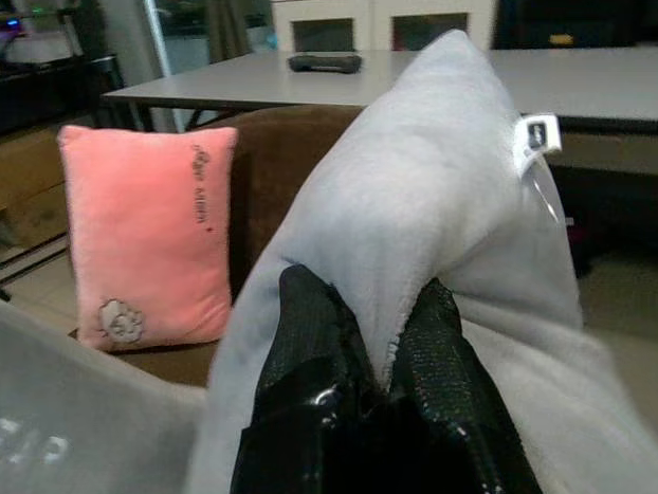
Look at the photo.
closer: pixel [74, 182] or the white tag at [536, 134]	white tag at [536, 134]
depth at pixel [372, 312] (cm)	7
depth at pixel [119, 329] (cm)	70
camera-to-pixel [599, 412] distance (cm)	10
closer to camera (pixel [549, 349] vs pixel [77, 252])	pixel [549, 349]
the white tag at [536, 134] → pixel [77, 252] length (cm)	73
